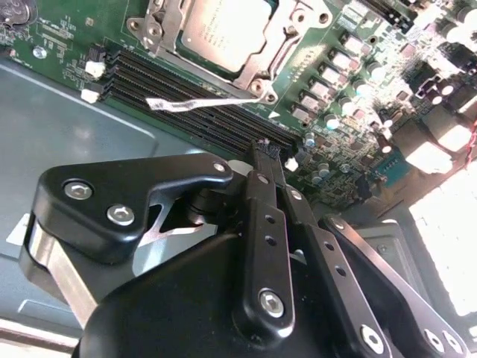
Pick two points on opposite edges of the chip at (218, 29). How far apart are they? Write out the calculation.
Real size ≈ 4.6 cm
Edge pixels: (185, 21), (265, 40)
Size in the image = √((265 - 185)² + (40 - 21)²) = 82 px
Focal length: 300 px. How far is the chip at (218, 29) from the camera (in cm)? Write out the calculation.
Depth = focal length × real size / size in the image = 300 × 4.6 / 82 = 16.8 cm
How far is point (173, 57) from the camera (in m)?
0.182
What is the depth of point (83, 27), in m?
0.178
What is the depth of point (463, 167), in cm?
17.9
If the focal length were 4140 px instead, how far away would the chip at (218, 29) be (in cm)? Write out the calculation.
Depth = focal length × real size / size in the image = 4140 × 4.6 / 82 = 232.2 cm
